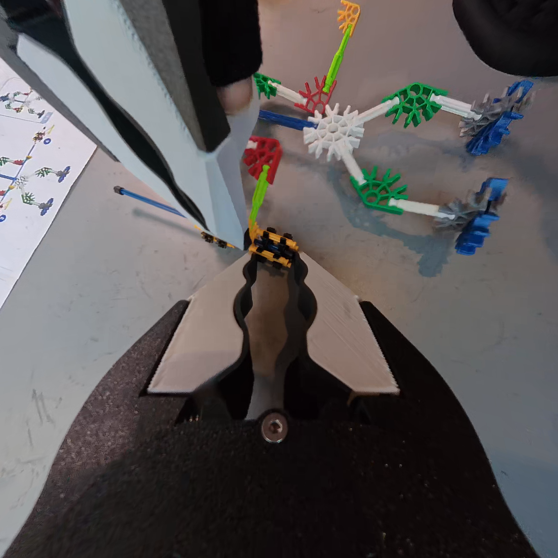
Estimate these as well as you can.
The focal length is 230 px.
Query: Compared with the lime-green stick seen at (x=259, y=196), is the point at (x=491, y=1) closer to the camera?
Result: no
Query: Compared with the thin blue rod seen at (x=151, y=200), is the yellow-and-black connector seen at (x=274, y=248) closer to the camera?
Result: yes
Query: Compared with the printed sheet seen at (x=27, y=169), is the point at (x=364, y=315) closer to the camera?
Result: yes
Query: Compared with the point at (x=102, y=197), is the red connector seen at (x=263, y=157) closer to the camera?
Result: yes
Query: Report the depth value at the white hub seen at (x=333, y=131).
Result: 148 mm
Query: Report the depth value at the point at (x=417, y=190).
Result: 160 mm
